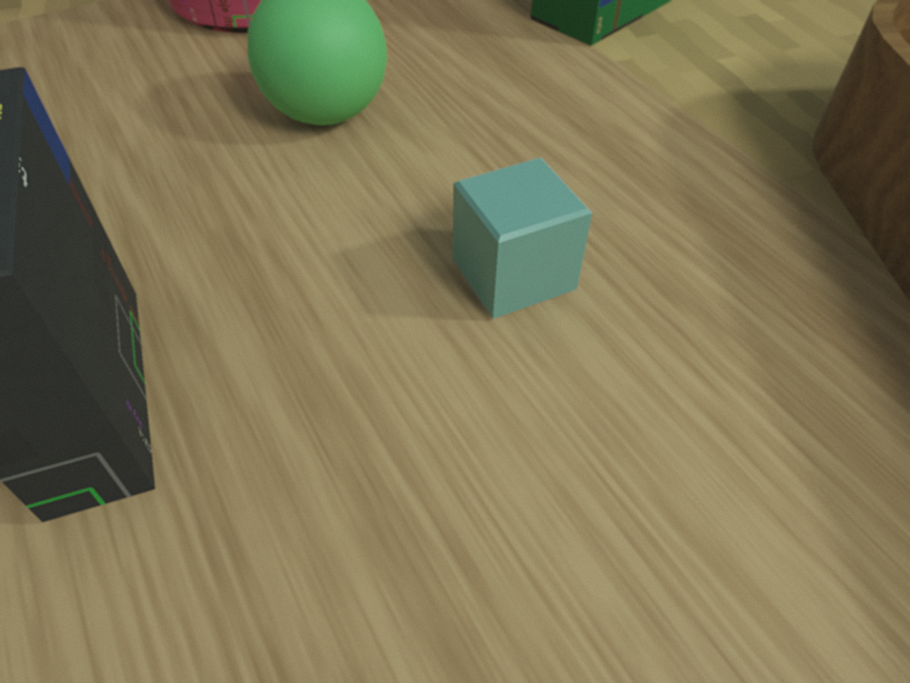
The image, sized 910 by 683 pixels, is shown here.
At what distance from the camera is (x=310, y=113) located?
0.282m

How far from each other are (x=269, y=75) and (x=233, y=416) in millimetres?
141

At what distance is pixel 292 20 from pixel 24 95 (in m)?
0.119

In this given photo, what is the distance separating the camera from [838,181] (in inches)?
10.84

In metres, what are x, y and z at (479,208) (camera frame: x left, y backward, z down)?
(-0.007, -0.214, -0.041)

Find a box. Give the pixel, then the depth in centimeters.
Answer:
(63, 329), 14.9 centimeters

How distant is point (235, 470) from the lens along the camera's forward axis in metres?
0.196

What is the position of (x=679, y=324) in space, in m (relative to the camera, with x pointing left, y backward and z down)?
(-0.074, -0.232, -0.006)

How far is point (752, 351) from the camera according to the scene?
225mm

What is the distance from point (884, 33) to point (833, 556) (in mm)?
186

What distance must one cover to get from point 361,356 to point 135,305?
3.07 inches

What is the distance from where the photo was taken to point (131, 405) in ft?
0.621

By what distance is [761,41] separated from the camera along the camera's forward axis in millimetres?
358

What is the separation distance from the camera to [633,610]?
17.1 cm

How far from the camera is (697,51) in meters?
0.350

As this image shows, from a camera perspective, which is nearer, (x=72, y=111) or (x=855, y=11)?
(x=72, y=111)

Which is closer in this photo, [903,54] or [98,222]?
[98,222]

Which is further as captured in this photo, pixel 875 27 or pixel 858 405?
pixel 875 27
